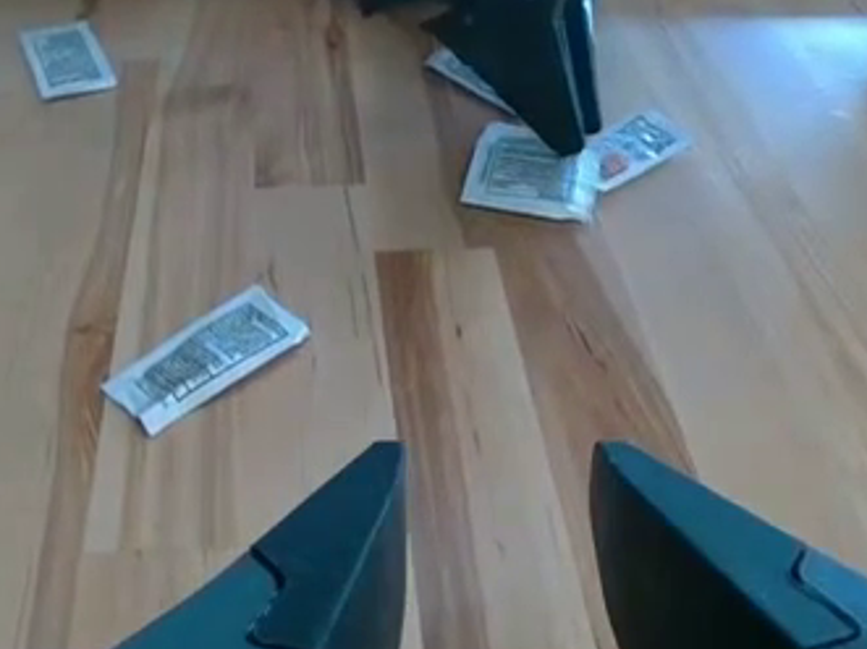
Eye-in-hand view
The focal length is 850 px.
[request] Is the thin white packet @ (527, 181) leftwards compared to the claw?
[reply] No.
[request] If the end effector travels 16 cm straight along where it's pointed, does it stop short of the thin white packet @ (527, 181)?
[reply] Yes.
